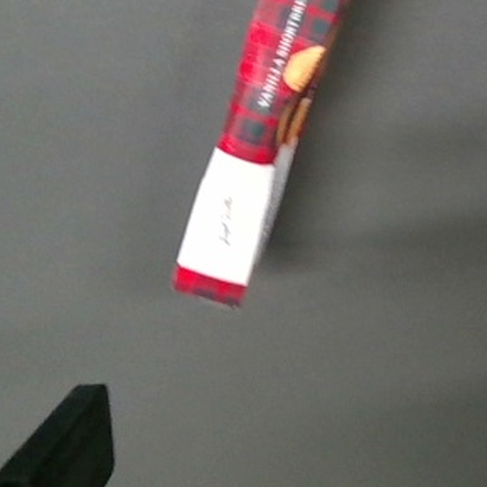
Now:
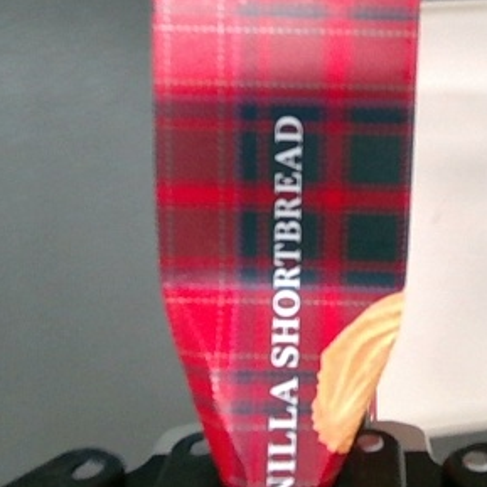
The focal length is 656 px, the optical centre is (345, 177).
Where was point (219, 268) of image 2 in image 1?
moved
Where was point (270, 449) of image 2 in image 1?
moved
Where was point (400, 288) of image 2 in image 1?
moved
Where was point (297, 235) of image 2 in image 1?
moved
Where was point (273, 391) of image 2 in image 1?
moved
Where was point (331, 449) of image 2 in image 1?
moved
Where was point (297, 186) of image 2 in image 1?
moved
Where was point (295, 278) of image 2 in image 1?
moved
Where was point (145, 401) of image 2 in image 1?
out of view
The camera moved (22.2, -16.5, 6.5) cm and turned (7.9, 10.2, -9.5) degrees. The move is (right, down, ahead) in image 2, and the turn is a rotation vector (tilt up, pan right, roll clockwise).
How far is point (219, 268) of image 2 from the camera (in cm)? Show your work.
Same point in image 1: it moved, so can't triangulate
Depth ≈ 10.2 cm
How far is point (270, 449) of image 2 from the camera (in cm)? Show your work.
Same point in image 1: it moved, so can't triangulate
Depth ≈ 10.3 cm
